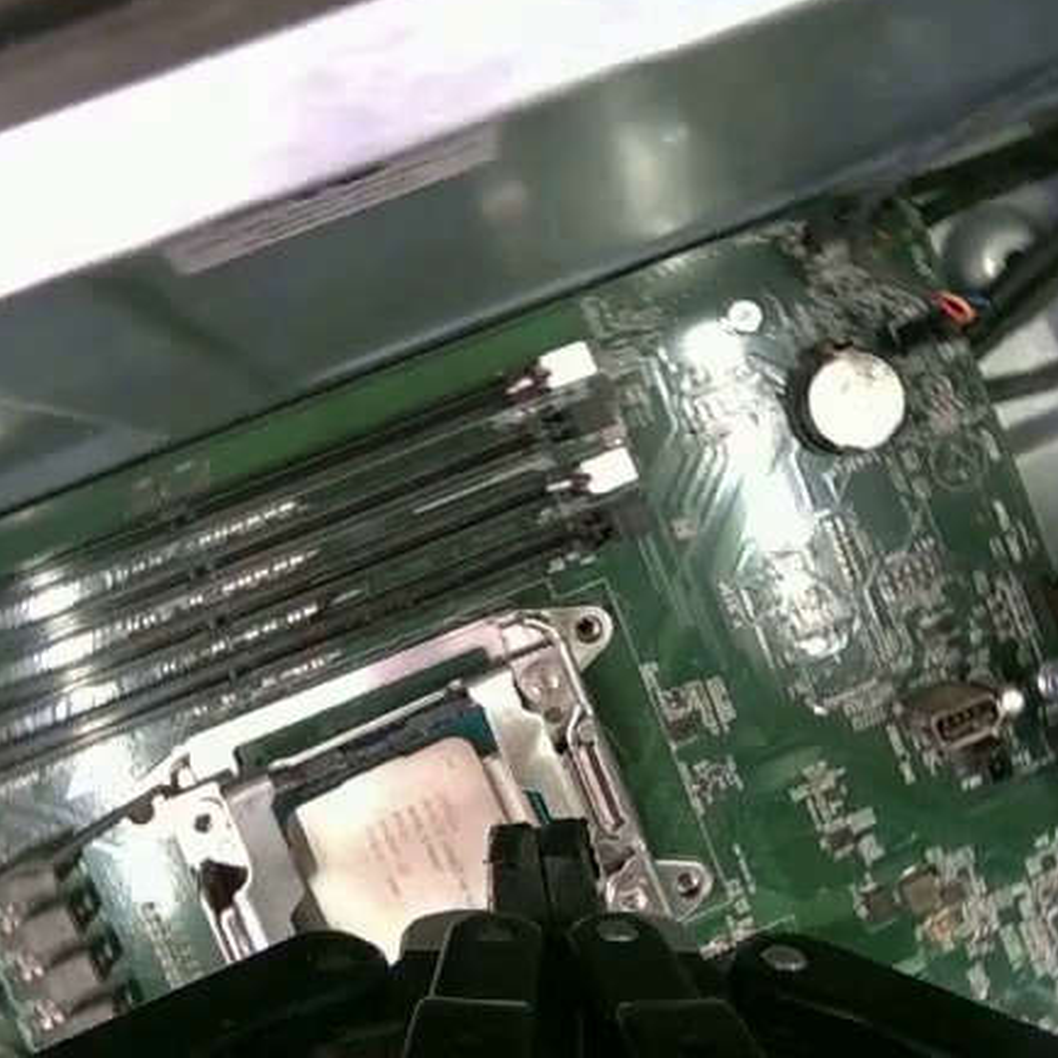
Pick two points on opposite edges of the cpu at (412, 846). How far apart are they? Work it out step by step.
Real size ≈ 4.0 cm
Edge pixels: (312, 896), (500, 803)
Apparent size = √((500 − 312)² + (896 − 803)²) = 210 px
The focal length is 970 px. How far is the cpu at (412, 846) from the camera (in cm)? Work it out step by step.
Depth = focal length × real size ÷ apparent size = 970 × 4.0 ÷ 210 = 18.5 cm
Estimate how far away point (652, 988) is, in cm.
9.9
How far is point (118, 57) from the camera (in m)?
0.041
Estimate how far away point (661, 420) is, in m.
0.196
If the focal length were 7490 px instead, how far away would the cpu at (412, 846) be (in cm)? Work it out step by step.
Depth = focal length × real size ÷ apparent size = 7490 × 4.0 ÷ 210 = 142.7 cm
